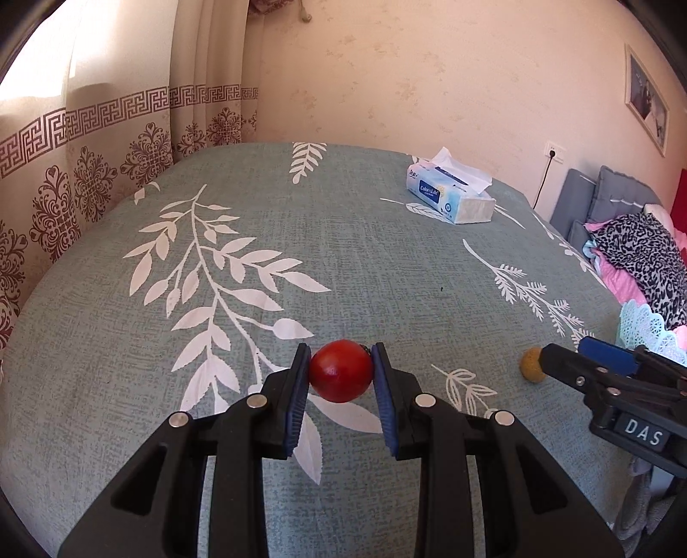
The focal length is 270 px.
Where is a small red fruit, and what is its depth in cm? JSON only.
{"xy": [339, 374], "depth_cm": 10.4}
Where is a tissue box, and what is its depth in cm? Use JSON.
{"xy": [442, 190], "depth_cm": 34.1}
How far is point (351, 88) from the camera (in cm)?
87.2
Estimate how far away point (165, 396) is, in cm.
12.8
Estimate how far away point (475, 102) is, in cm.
87.9
